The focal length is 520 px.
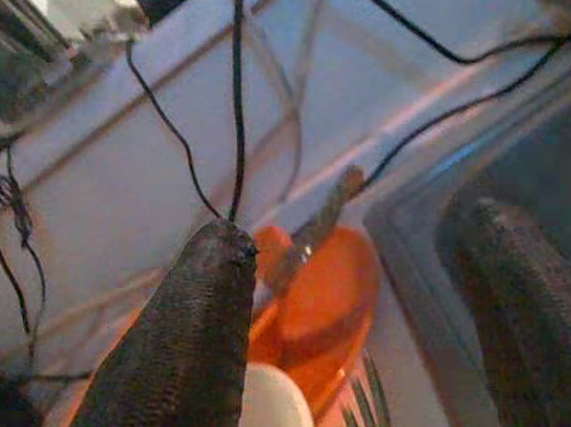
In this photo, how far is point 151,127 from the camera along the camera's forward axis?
1.625 feet

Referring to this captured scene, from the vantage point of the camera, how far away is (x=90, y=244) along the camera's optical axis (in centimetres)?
53.9

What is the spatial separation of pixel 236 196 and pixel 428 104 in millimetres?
211

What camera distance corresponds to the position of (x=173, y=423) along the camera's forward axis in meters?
0.06

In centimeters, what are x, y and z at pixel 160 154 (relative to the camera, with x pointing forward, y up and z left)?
(50.2, 5.7, 12.0)

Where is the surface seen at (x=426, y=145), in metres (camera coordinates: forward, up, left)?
(0.498, 0.067, -0.139)

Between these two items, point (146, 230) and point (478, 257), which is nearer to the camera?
point (478, 257)

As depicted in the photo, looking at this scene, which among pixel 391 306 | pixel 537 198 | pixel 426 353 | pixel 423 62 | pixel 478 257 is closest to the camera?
pixel 478 257

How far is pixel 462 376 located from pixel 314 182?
0.31 m

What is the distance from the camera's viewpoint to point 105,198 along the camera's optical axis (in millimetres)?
520

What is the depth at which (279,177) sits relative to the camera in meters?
0.53

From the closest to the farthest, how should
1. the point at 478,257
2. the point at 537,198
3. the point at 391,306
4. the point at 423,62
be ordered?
the point at 478,257
the point at 391,306
the point at 537,198
the point at 423,62

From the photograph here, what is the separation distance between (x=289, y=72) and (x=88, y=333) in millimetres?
353

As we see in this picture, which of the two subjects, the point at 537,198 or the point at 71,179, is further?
the point at 71,179

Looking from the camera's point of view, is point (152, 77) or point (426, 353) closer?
point (426, 353)

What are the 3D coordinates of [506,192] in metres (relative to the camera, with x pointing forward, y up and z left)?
(0.416, 0.017, -0.183)

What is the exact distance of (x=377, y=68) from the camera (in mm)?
490

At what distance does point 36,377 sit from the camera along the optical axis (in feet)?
1.89

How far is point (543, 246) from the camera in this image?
0.257 ft

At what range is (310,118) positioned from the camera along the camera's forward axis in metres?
0.51

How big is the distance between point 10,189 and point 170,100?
16.4cm

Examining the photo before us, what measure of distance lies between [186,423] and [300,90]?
0.46 m

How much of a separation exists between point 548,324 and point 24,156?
0.52m
